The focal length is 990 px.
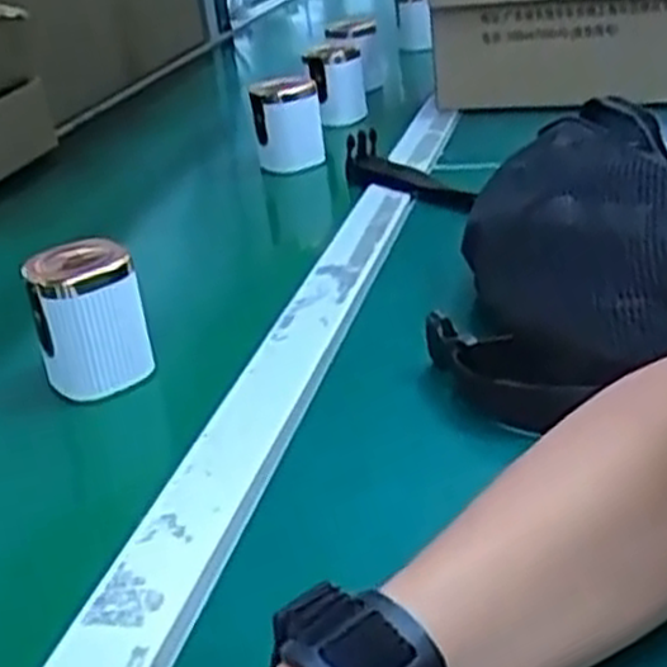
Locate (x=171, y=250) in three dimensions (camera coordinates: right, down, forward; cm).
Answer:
(-19.3, -9.9, 118.3)

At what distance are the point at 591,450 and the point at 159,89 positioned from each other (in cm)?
109.0

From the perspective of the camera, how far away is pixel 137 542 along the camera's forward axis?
418 millimetres

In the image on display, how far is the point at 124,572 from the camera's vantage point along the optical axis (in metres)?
0.40

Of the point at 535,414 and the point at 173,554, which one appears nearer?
the point at 173,554

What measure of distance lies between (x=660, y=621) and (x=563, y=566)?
4.8 cm

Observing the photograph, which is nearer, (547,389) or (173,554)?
(173,554)

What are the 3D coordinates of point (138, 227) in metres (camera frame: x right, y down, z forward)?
(-0.221, -0.121, 1.126)

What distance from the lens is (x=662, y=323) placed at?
459mm

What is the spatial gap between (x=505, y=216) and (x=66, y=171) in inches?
24.03

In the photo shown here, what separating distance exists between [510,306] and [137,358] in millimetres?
207

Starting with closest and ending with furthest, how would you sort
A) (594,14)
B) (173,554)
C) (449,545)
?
1. (449,545)
2. (173,554)
3. (594,14)

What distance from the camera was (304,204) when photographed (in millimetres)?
934

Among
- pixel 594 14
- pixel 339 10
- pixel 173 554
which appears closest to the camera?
pixel 173 554

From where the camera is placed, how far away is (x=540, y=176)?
0.58 metres

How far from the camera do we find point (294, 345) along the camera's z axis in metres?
0.57

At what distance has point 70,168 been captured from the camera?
104.4cm

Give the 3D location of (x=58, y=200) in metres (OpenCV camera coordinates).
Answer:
(-0.271, -0.131, 0.975)

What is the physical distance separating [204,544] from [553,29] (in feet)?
2.31

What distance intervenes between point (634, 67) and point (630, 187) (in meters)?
0.46

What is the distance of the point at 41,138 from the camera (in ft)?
3.44

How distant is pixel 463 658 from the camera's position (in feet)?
0.96

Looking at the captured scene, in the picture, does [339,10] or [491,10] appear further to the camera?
[339,10]
